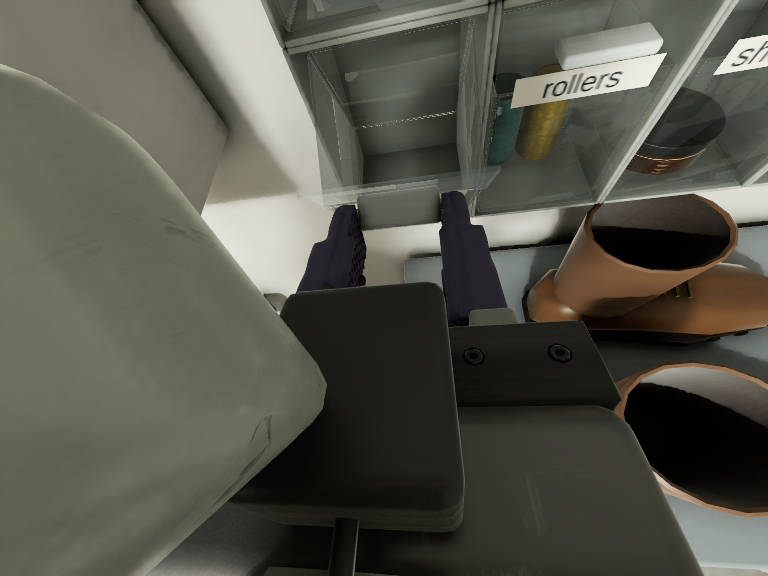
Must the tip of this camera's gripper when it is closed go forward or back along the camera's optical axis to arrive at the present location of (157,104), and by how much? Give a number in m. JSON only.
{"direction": "forward", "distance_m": 0.063}

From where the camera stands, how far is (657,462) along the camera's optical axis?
10.30 inches

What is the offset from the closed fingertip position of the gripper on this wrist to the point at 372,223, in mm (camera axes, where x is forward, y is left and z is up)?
(-7, 14, -2)

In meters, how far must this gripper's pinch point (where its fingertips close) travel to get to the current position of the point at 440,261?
0.332

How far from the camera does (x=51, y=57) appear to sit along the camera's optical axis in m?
0.156

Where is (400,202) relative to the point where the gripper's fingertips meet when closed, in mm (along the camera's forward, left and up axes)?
(-10, 1, 8)

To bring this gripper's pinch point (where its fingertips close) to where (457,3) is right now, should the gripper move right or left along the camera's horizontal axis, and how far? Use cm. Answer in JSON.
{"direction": "right", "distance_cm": 2.3}

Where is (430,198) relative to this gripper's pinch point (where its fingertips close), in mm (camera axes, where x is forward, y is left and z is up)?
(-12, -13, 9)

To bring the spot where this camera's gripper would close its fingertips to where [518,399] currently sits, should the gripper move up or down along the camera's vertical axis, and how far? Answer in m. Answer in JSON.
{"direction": "down", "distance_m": 0.055}

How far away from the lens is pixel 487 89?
0.539 feet

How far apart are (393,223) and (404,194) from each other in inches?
0.57

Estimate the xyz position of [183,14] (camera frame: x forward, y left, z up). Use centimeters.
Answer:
(21.6, 14.2, 19.4)

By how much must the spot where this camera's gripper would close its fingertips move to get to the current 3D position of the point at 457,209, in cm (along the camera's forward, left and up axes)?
(-2.7, -2.2, 0.0)

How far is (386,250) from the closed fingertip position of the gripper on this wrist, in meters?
0.339

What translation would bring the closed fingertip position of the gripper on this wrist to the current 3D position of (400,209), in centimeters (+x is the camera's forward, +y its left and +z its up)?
(-0.9, 0.1, 0.4)

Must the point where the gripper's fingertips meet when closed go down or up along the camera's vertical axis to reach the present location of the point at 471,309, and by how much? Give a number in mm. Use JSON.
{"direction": "down", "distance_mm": 39}

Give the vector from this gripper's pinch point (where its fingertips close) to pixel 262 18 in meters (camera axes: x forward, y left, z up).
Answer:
(0.064, 0.096, 0.160)

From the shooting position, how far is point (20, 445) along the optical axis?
0.043ft

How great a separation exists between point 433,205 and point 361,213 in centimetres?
3.5

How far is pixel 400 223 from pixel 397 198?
12mm
